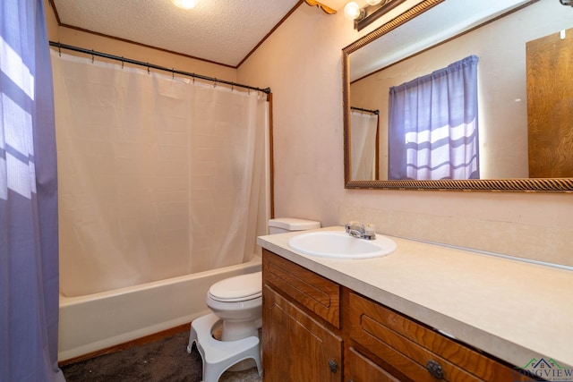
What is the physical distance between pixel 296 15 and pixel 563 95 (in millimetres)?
1664

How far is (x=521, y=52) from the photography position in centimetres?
80

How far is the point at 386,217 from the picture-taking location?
1.21 m

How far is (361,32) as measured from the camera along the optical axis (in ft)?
4.31

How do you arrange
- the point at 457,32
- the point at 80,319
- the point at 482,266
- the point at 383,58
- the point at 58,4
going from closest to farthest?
the point at 482,266 → the point at 457,32 → the point at 383,58 → the point at 80,319 → the point at 58,4

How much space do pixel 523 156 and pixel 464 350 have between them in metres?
0.71

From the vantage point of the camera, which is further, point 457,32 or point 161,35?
point 161,35

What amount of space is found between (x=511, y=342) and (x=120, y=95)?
7.15 feet

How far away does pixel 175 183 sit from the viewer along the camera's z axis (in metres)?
1.84

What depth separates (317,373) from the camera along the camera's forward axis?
2.75 feet

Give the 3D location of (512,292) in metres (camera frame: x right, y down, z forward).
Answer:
(0.55, 0.25, 0.58)

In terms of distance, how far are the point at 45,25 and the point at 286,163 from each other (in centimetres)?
154

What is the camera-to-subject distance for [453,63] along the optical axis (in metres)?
0.96

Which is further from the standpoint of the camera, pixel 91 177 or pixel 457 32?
pixel 91 177

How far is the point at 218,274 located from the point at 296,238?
3.59ft

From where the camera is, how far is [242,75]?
2.65 metres

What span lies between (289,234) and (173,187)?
110cm

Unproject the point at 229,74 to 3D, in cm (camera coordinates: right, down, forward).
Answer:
(-66, -135, 274)

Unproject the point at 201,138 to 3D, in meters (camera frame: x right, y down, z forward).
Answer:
(-0.69, -0.43, 1.92)

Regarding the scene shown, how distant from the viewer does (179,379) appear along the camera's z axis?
1316 millimetres

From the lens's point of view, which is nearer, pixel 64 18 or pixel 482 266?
pixel 482 266

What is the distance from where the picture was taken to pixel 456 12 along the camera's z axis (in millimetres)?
946

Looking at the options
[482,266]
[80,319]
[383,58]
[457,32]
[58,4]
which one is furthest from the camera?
[58,4]
